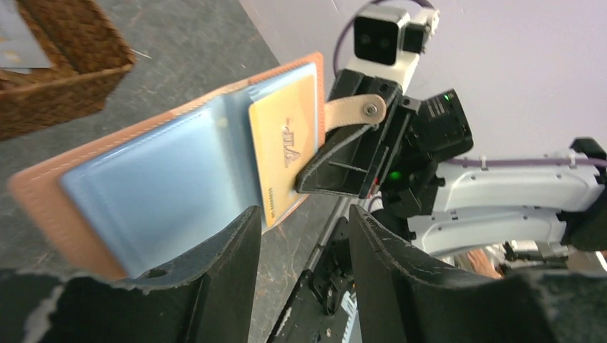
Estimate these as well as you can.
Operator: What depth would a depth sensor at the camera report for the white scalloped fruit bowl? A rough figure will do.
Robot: I don't see the white scalloped fruit bowl anywhere in the frame.
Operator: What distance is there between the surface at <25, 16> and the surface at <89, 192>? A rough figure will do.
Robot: about 317mm
